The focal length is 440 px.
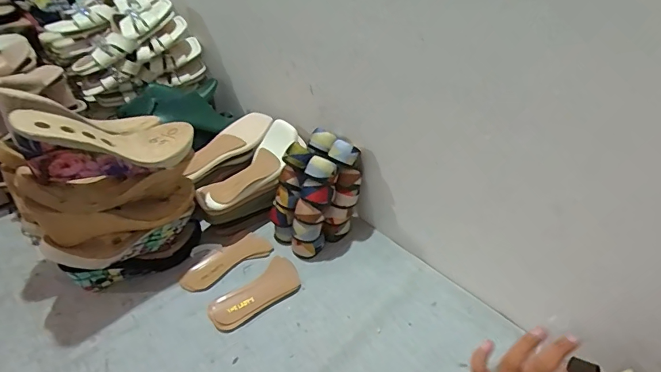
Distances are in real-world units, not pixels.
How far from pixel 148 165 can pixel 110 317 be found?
259mm

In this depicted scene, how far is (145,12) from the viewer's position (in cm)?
93.0

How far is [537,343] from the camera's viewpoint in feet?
1.264

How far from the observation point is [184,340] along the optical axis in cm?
67.7

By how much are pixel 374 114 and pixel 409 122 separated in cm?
6.5

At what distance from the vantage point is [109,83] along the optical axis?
91.4 centimetres

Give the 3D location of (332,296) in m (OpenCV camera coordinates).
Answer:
(0.003, 0.187, 0.744)

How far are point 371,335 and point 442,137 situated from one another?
33.1 centimetres

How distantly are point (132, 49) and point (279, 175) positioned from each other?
0.410 meters

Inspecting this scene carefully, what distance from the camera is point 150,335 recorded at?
679 mm

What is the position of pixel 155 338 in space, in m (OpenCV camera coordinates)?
(-0.265, 0.233, 0.675)

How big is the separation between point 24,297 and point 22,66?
1.450 ft

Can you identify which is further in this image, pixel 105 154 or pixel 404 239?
pixel 404 239

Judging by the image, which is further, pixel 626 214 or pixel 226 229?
pixel 226 229

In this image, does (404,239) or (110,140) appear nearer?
(110,140)

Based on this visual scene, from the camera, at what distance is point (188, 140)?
69.9 centimetres

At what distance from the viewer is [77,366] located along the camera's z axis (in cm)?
63.9

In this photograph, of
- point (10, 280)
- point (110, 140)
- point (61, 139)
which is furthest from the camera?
point (10, 280)

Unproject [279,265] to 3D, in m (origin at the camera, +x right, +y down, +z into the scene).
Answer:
(-0.090, 0.142, 0.788)

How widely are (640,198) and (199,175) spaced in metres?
0.711

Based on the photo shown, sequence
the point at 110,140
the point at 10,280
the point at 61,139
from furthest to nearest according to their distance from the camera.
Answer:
1. the point at 10,280
2. the point at 110,140
3. the point at 61,139

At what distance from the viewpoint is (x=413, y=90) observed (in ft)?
2.199

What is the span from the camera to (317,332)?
69.7cm
